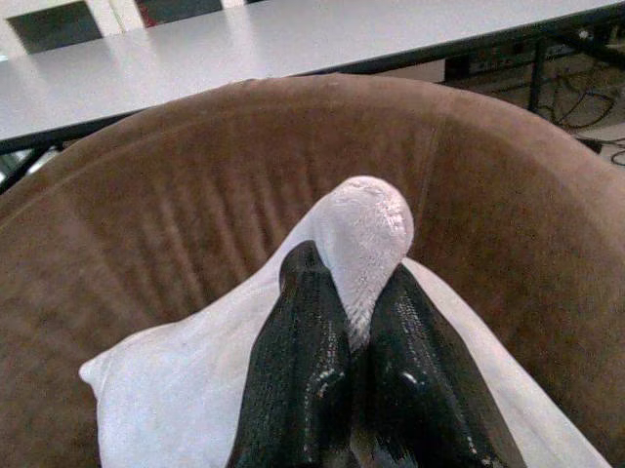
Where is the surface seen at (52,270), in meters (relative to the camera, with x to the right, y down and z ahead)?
(-0.299, 0.048, 0.451)

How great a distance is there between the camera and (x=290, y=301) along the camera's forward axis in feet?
0.22

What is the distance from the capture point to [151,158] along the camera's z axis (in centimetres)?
45.5

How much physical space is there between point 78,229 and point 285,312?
477 mm

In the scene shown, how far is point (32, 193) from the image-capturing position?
46.7 cm

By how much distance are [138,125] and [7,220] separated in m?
0.19

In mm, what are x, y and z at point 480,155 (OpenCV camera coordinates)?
(146, -64, 343)

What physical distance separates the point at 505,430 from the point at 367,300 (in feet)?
0.09

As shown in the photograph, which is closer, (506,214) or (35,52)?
(506,214)

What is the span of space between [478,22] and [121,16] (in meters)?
1.00

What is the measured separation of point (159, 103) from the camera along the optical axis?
0.47 meters

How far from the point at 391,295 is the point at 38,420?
0.51 meters

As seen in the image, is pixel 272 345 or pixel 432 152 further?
pixel 432 152

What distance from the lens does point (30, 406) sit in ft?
1.38

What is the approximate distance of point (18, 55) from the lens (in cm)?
112.4

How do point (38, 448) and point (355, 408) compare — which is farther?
point (38, 448)

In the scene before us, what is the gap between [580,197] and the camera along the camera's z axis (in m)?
0.27

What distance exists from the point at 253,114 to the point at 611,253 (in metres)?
0.35

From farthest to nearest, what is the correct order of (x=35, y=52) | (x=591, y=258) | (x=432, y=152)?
(x=35, y=52) → (x=432, y=152) → (x=591, y=258)

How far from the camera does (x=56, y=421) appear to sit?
1.436 ft

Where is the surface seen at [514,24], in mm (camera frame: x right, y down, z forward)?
(220, -224, 431)

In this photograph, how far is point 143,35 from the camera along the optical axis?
0.94m

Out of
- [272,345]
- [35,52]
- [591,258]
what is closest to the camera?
[272,345]
